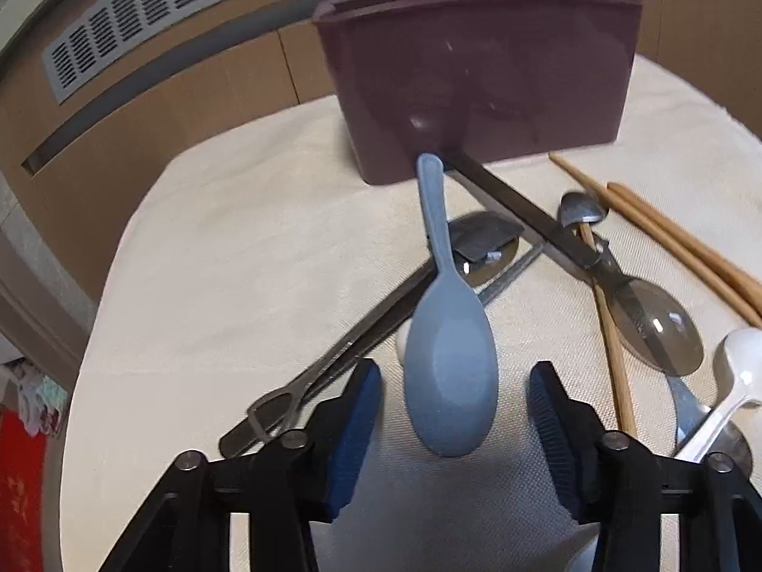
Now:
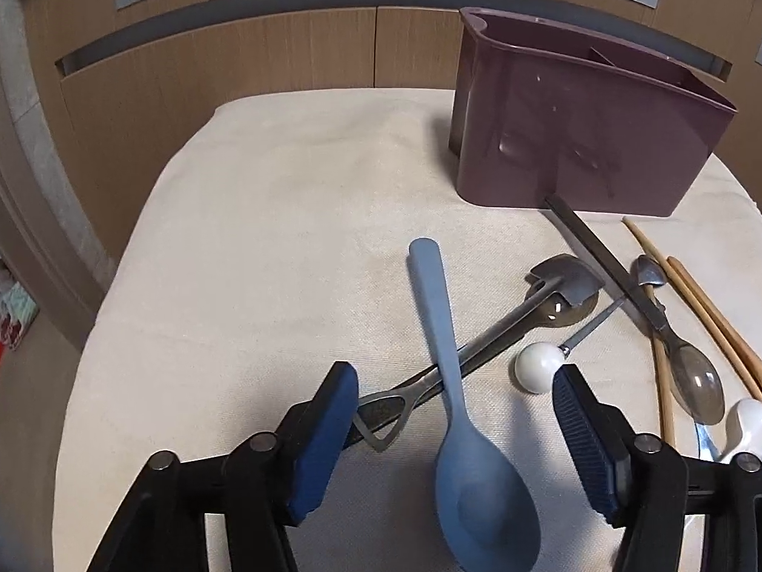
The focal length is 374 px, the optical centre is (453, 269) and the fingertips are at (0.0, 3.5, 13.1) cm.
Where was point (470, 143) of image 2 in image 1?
[352, 124]
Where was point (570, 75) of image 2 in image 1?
[433, 22]
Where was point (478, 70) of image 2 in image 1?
[333, 51]
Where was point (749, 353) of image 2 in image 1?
[733, 272]
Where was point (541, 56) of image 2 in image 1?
[386, 13]
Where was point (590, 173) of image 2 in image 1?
[507, 122]
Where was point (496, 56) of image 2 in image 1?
[344, 30]
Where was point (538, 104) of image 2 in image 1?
[412, 65]
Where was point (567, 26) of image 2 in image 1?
out of view
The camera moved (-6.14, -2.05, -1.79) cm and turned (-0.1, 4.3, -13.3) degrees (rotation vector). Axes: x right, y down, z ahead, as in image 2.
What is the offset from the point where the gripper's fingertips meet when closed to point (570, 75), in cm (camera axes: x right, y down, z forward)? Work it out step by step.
In image 1: (433, 22)
Lens distortion: too large to triangulate
Estimated depth ~ 16.3 cm
Right of the camera ~ 5.9 cm
Down from the camera ~ -9.8 cm
From the fingertips = (right, down, depth) - fingertips = (5.9, -9.8, 16.3) - (0.0, 3.5, 13.1) = (5.9, -13.3, 3.2) cm
Between the fingers? no
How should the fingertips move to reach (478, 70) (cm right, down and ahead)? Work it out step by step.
In image 1: (333, 51)
Lens distortion: too large to triangulate
Estimated depth ~ 16.9 cm
Right of the camera ~ 1.3 cm
Down from the camera ~ -10.0 cm
From the fingertips = (right, down, depth) - fingertips = (1.3, -10.0, 16.9) - (0.0, 3.5, 13.1) = (1.3, -13.5, 3.8) cm
Between the fingers? no
